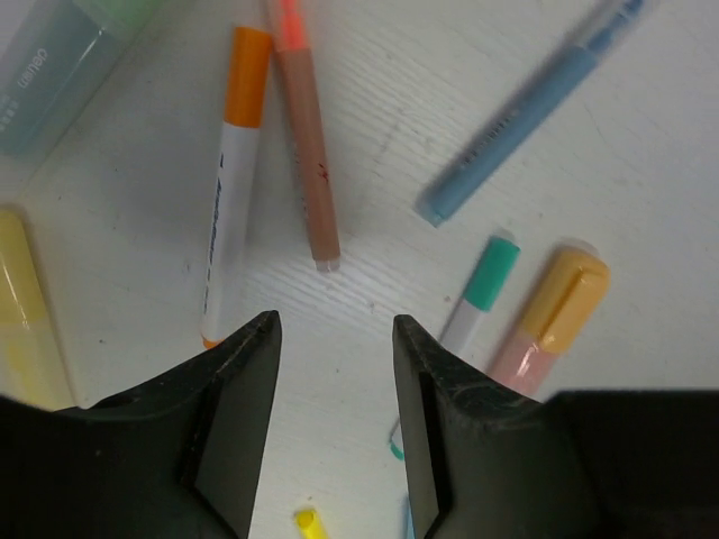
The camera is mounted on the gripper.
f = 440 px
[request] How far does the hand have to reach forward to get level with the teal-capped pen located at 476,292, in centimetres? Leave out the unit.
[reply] 3.5
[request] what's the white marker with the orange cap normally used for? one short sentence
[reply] It's used for writing or drawing.
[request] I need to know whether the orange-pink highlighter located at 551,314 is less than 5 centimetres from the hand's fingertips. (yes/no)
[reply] no
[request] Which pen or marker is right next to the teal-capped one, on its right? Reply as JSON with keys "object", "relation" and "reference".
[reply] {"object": "pink marker with a yellow-orange cap", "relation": "next to", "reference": "teal-capped pen"}
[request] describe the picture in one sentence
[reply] Two black gripper fingers reach in over a pale surface scattered with pens, markers and highlighters in various colours.
